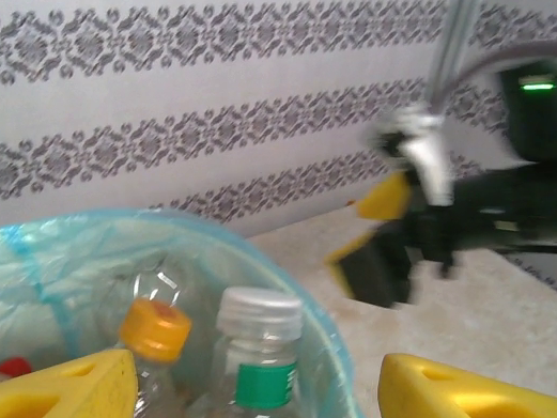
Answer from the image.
Estimate the camera's range to pixel (128, 51). Use m. Just the number.
0.49
depth of pixel (413, 50)
Use m. Just the number.
0.77
Of pixel (77, 381) and pixel (163, 59), which sits deeper in the scene?
pixel (163, 59)
